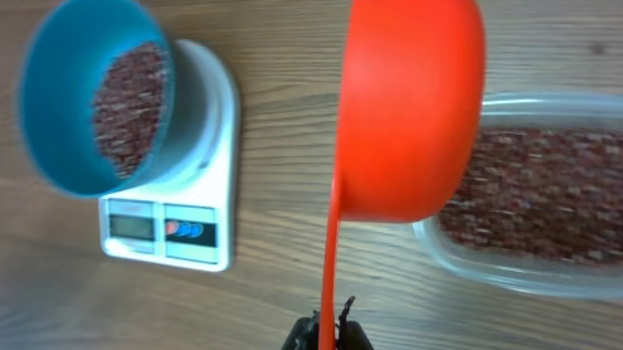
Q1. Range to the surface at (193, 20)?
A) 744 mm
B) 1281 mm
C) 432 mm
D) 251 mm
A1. C)

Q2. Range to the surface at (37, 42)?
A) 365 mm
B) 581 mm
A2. A)

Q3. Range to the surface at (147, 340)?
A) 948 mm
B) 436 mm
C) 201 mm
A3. B)

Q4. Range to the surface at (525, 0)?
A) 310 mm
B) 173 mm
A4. A)

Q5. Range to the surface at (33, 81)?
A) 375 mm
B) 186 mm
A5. A)

